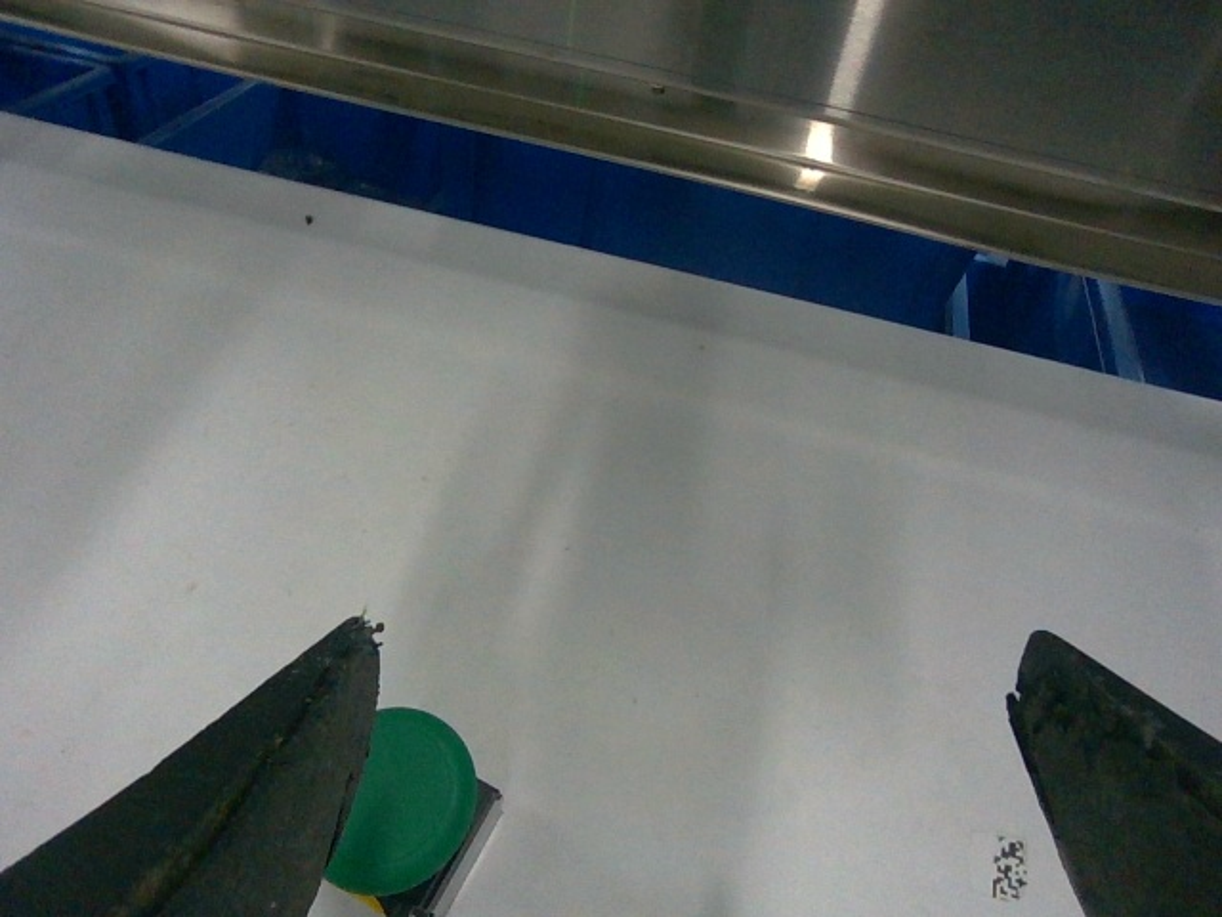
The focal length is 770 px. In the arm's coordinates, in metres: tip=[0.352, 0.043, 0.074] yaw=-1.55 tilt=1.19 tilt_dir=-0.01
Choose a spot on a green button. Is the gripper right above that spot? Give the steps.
Green button: pixel (405, 799)
Where the gripper would land: (607, 873)
Offset right in the image: about -0.048 m
Offset up in the image: about -0.001 m
Image right, in the arm's axes = (cos(yaw), sin(yaw)) = (cos(-1.55), sin(-1.55)) = (0.021, -1.000)
Image up, in the arm's axes = (-sin(yaw), cos(yaw)) = (1.000, 0.021)
Move = offset right * image right + offset up * image up = -0.048 * (0.021, -1.000) + (-0.001) * (1.000, 0.021) = (-0.002, 0.048) m
Target = tip + move = (0.352, 0.043) + (-0.002, 0.048) = (0.350, 0.091) m
Distance to move = sqrt((-0.002)^2 + 0.048^2) = 0.048 m
Lined up (within 0.02 m)? 0.048 >= 0.02, so no
